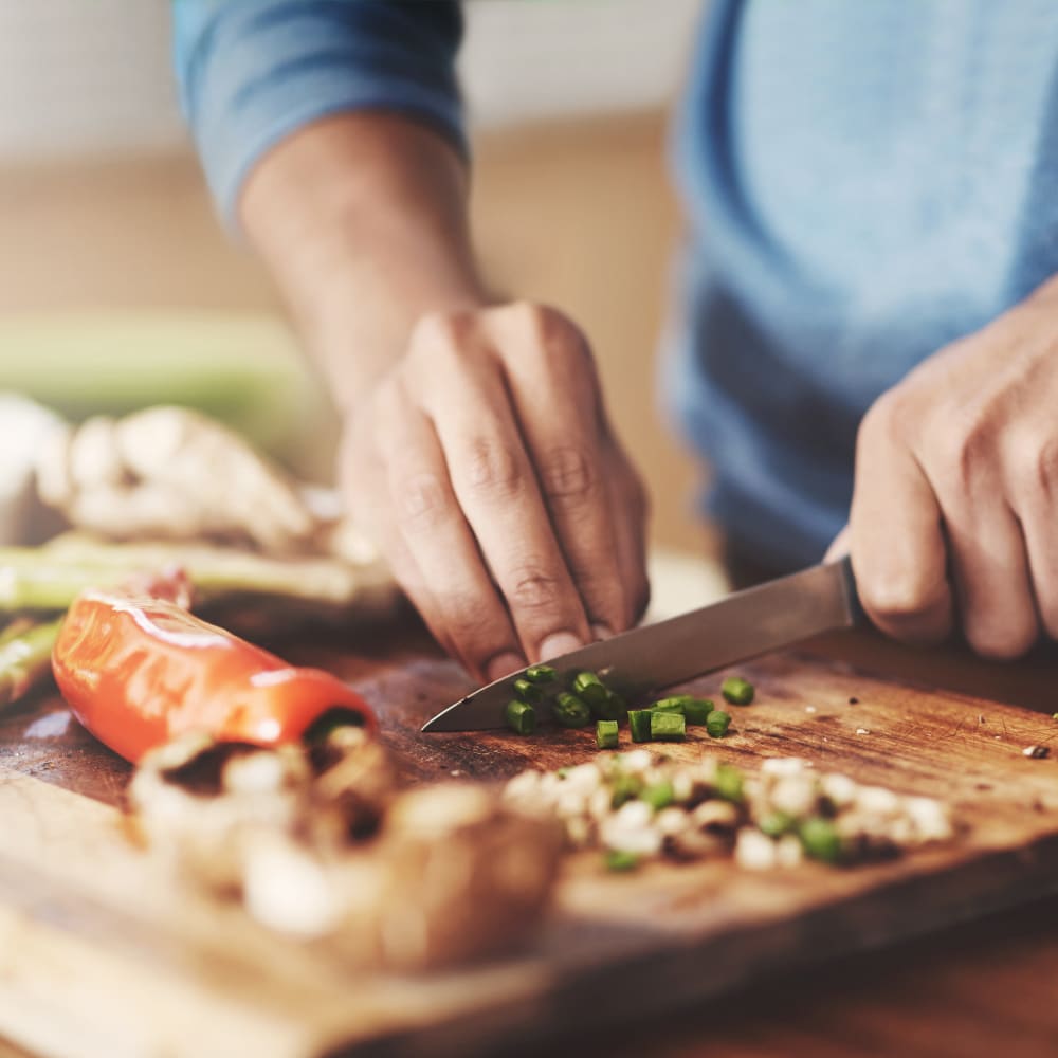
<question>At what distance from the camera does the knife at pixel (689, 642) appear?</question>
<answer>Roughly 45.0 cm from the viewpoint.</answer>
